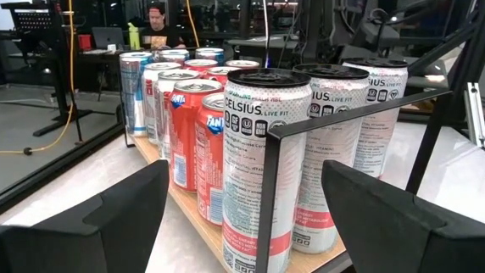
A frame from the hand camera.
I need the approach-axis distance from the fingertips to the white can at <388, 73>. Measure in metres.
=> 0.135 metres
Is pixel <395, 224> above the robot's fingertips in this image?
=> no
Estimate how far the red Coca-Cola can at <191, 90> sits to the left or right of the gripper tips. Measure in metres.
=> left: 0.039 metres
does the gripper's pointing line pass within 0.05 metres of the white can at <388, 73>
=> no
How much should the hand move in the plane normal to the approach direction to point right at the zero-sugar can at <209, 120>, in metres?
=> left: 0.018 metres and down: 0.021 metres
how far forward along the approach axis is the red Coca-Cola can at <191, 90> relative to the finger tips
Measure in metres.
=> 0.180 metres
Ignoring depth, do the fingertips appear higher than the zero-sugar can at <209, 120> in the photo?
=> no
